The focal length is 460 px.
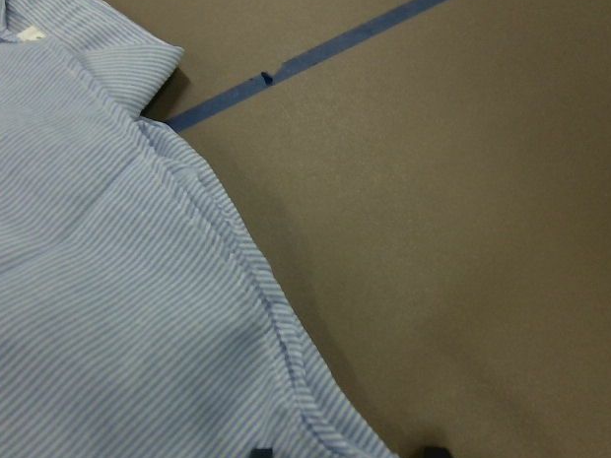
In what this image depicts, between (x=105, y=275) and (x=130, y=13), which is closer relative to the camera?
(x=105, y=275)

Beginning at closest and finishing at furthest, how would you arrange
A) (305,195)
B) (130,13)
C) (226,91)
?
(305,195)
(226,91)
(130,13)

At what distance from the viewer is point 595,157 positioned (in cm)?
18.7

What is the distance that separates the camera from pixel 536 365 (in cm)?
15.7

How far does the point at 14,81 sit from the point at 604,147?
0.271m

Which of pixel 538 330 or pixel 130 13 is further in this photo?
pixel 130 13

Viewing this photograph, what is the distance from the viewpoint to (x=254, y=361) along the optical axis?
6.37 inches

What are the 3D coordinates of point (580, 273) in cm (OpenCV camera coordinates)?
(10.2, 1.6, 16.8)

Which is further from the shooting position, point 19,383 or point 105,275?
point 105,275

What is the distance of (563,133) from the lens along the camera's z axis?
0.192m

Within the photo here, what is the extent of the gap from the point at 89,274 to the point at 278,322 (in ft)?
0.236

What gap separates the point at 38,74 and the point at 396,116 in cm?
17.2

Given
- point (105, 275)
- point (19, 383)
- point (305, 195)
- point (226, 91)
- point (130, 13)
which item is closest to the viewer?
point (19, 383)

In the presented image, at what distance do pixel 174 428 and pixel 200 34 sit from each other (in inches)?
7.51

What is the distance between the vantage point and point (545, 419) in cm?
15.0

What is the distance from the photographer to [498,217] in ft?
0.592

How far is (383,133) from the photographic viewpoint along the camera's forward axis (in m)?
0.202

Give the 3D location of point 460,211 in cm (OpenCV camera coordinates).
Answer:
(6.3, -0.7, 18.3)

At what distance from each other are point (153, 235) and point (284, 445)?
0.299 ft

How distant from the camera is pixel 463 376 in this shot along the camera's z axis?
0.518ft

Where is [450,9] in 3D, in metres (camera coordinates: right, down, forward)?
(0.073, -0.110, 0.227)

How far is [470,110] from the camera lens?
0.202 meters

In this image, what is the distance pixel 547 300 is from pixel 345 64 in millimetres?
137
